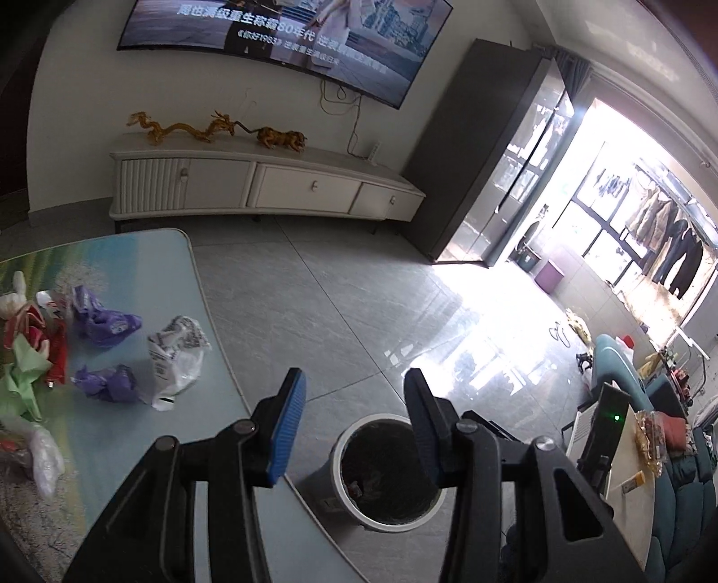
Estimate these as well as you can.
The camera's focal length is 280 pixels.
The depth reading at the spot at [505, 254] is 2.43 metres.
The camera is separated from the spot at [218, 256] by 1.05 metres.
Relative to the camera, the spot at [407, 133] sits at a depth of 1.64 metres.
